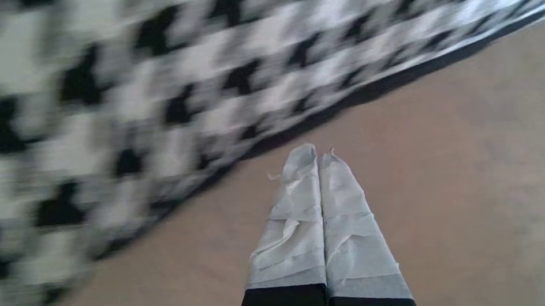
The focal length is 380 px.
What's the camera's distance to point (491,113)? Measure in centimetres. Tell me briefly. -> About 37.0 centimetres.
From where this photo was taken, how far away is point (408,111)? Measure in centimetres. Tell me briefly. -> It's about 33.8 centimetres away.
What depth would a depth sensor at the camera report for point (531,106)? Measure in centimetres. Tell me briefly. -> I'd estimate 38.9 centimetres.
